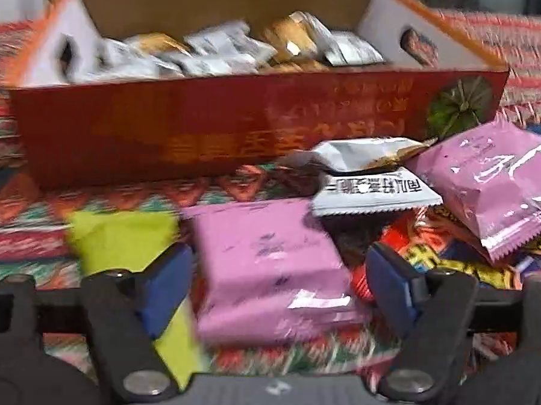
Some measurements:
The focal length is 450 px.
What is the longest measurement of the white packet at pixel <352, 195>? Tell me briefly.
Maybe 5.8 centimeters.

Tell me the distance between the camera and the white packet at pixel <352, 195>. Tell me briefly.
Approximately 21.3 centimeters.

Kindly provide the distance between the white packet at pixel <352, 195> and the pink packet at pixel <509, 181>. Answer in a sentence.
They're about 8.1 centimeters apart.

